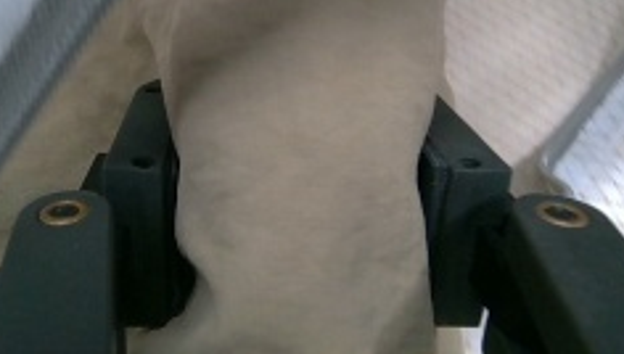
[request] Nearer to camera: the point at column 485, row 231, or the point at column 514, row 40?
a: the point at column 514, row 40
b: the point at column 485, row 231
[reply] b
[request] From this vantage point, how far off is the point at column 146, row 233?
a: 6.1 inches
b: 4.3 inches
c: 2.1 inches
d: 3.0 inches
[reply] d
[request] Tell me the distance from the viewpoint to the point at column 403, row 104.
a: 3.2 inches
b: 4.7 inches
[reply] a
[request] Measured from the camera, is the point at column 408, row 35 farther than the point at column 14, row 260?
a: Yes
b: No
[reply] a
